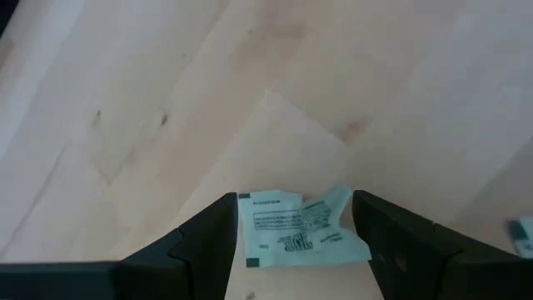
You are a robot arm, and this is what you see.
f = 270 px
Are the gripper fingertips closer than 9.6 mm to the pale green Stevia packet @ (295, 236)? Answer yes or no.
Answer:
no
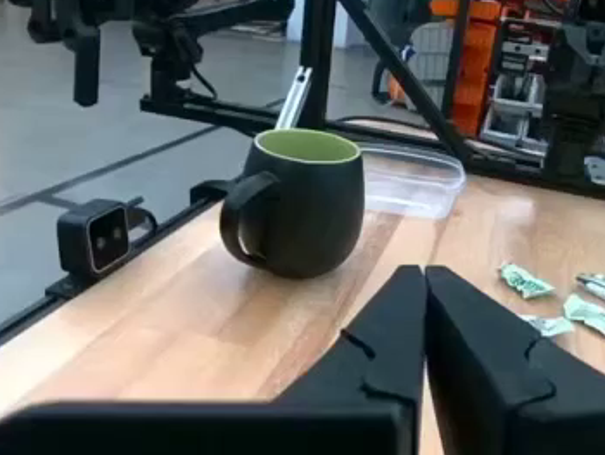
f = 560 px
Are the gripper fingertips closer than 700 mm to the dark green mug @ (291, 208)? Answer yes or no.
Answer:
yes
